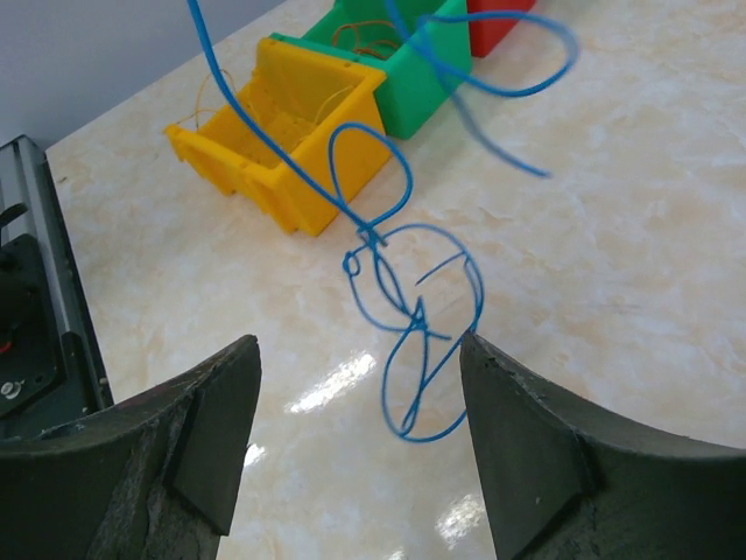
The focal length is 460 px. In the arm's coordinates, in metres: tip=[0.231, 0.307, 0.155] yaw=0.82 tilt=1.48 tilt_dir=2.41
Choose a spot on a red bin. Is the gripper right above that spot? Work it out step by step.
Red bin: at (487, 32)
Spot straight below the gripper: (423, 455)
Error right in the picture ≈ 0.090 m
Error up in the picture ≈ 0.353 m
Picture right, in the arm's axes = (cos(yaw), sin(yaw)) = (cos(0.82), sin(0.82)) = (0.682, 0.731)
Picture up, in the arm's axes = (-sin(yaw), cos(yaw)) = (-0.731, 0.682)
Move = error right × picture right + error up × picture up = 0.090 × (0.682, 0.731) + 0.353 × (-0.731, 0.682) = (-0.197, 0.307) m
Target = tip + move = (0.231, 0.307) + (-0.197, 0.307) = (0.034, 0.614) m
Distance to move = √((-0.197)² + 0.307²) = 0.365 m
Lined up (within 0.02 m)? 0.365 ≥ 0.02, so no
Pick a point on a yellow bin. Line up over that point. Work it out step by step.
Yellow bin: at (301, 92)
Spot straight below the gripper: (423, 455)
Error right in the picture ≈ -0.080 m
Error up in the picture ≈ 0.300 m
Picture right, in the arm's axes = (cos(yaw), sin(yaw)) = (cos(0.82), sin(0.82)) = (0.682, 0.731)
Picture up, in the arm's axes = (-sin(yaw), cos(yaw)) = (-0.731, 0.682)
Move = error right × picture right + error up × picture up = -0.080 × (0.682, 0.731) + 0.300 × (-0.731, 0.682) = (-0.274, 0.146) m
Target = tip + move = (0.231, 0.307) + (-0.274, 0.146) = (-0.043, 0.453) m
Distance to move = √((-0.274)² + 0.146²) = 0.310 m
Lined up to begin with (within 0.02 m)? 0.310 ≥ 0.02, so no
